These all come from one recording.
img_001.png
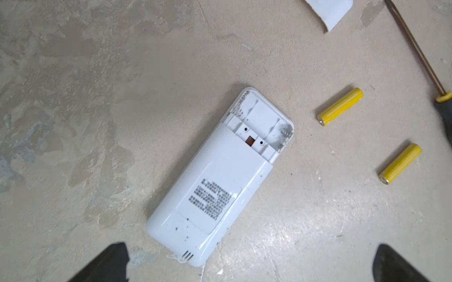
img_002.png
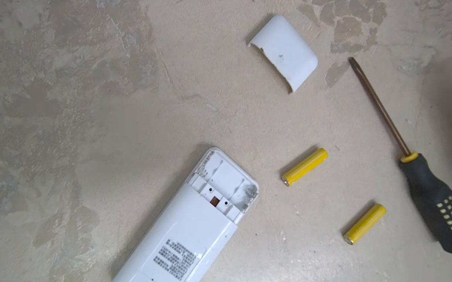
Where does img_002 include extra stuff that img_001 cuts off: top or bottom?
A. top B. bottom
A
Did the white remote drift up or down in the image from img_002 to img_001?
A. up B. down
A
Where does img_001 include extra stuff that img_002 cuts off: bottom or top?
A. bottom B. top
A
